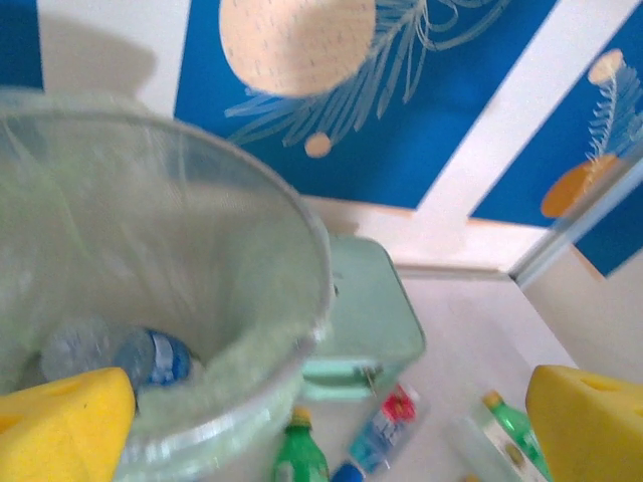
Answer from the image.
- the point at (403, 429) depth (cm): 46.5
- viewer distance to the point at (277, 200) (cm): 32.1
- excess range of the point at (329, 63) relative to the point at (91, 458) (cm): 38.4
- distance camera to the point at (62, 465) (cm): 7.1
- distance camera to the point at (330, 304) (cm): 24.9
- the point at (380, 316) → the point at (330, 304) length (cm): 29.9
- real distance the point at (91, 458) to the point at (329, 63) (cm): 46.3
